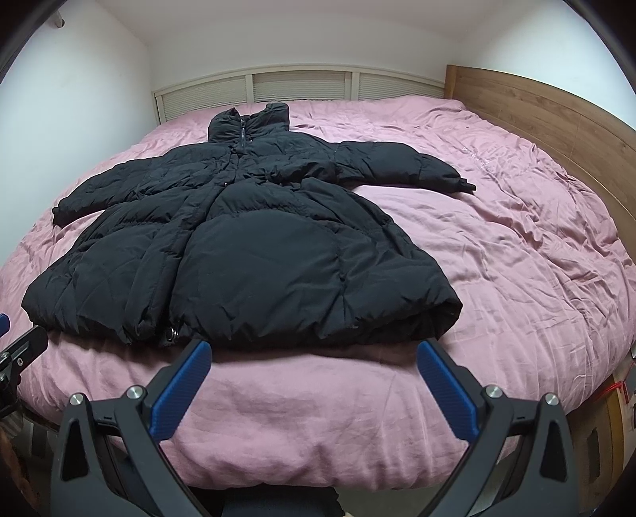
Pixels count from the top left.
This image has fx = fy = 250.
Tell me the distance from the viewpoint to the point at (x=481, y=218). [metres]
Maybe 0.442 m.
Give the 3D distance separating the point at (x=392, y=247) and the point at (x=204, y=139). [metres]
Around 0.812 m.
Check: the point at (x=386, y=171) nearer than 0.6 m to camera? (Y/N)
Y
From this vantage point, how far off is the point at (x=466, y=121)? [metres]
It's about 0.907 m away.
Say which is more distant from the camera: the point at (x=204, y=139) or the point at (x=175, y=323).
That's the point at (x=204, y=139).
